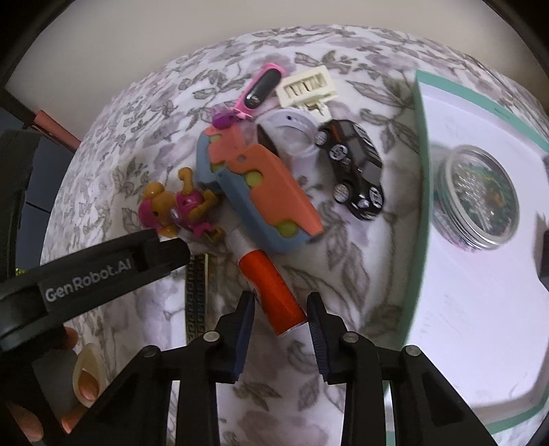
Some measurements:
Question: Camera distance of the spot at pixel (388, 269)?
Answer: around 12.0 cm

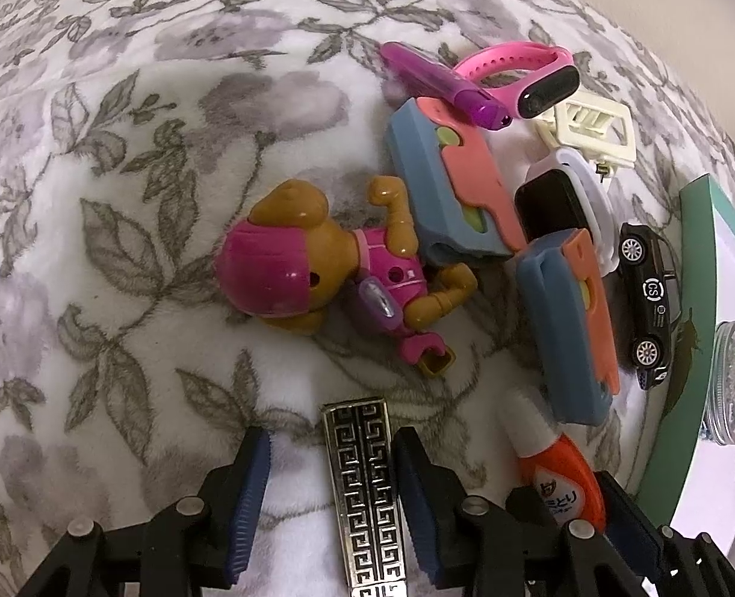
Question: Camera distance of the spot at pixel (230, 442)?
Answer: around 11.4 cm

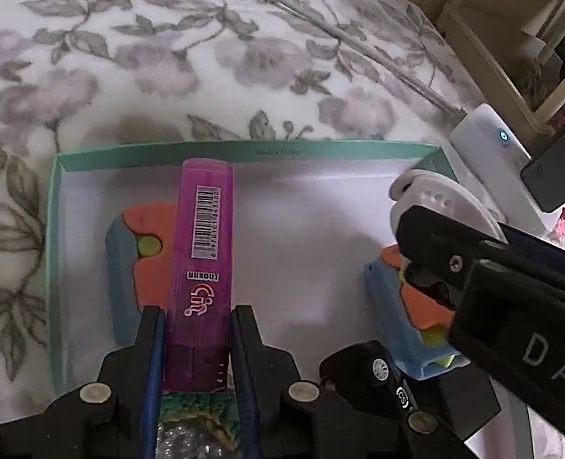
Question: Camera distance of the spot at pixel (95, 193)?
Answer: around 18.5 cm

